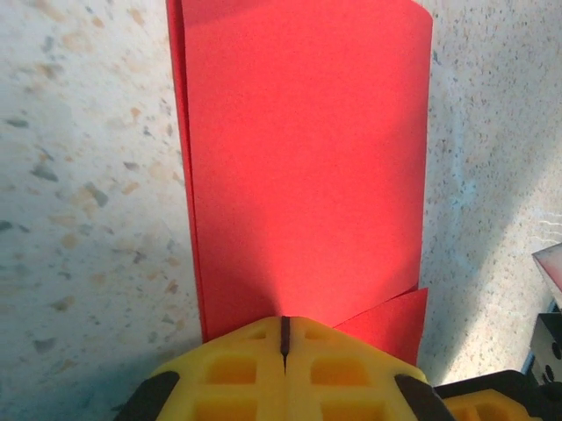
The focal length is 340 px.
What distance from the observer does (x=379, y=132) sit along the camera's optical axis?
4.57 inches

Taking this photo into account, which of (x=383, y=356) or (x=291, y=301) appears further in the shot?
(x=291, y=301)

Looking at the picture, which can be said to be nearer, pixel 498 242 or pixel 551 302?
pixel 498 242

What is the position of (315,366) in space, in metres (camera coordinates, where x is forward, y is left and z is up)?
(0.069, -0.007, -0.031)

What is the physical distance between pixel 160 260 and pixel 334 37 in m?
0.076

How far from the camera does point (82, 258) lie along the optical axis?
0.201ft

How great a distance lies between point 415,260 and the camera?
5.70 inches

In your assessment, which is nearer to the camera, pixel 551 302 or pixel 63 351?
pixel 63 351

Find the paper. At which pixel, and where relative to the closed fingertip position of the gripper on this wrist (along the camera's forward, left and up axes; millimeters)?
(303, 158), offset (2, -5, 49)

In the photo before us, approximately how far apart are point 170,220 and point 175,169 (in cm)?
1.1

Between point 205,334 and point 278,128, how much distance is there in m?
0.054

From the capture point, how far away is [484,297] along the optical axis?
210 millimetres

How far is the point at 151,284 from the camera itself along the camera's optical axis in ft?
0.230

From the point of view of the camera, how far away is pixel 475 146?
17.2 centimetres

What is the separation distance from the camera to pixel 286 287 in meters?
0.097

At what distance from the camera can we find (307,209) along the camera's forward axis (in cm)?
9.9

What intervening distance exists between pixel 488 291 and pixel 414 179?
0.420 ft

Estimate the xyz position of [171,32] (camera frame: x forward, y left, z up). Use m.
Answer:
(0.066, 0.021, 0.035)
